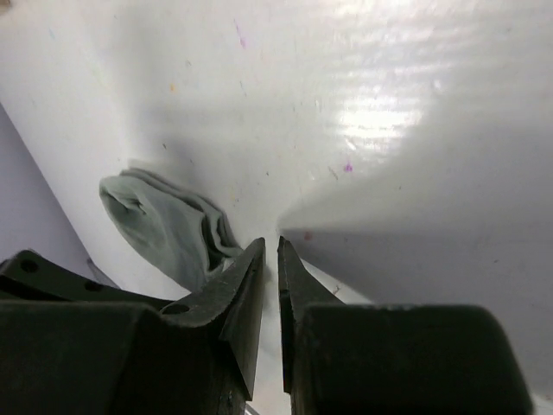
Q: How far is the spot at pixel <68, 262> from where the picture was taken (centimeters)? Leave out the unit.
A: 66.6
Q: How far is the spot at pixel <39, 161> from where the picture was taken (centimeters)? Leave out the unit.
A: 53.2
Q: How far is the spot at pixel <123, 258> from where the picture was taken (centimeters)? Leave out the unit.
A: 43.0
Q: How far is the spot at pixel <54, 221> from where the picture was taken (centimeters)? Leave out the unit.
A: 63.1
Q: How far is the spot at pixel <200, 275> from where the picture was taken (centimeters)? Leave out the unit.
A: 21.5
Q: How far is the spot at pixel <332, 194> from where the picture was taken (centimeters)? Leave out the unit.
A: 11.8
